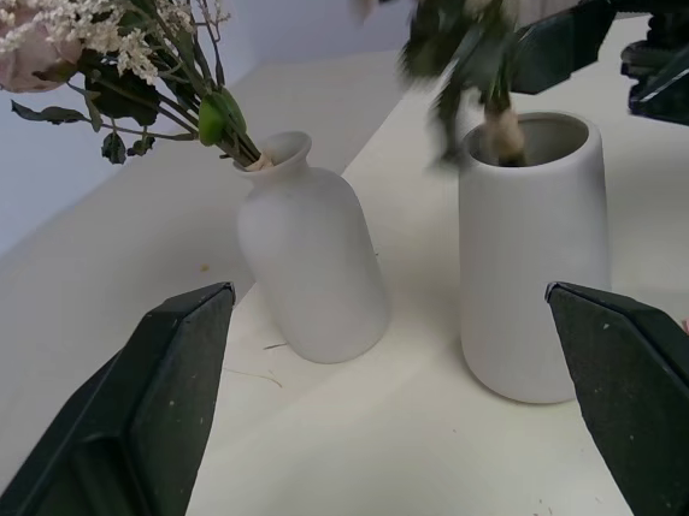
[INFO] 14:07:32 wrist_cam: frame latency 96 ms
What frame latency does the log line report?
The log line reports a frame latency of 96 ms.
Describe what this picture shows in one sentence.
Seen from a wrist or hand-held camera, a narrow-necked white vase holding flowers stands beside a wide-mouthed white vase with a blurred bunch of stems at its opening, while another dark gripper is visible at the upper right.
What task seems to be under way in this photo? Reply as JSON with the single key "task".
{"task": "putting flowers into or taking them out of a vase"}
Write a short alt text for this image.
Black gripper jaws in front of two white vases with flowers on a pale surface.
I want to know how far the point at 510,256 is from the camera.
20 cm
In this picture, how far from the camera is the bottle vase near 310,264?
26 cm
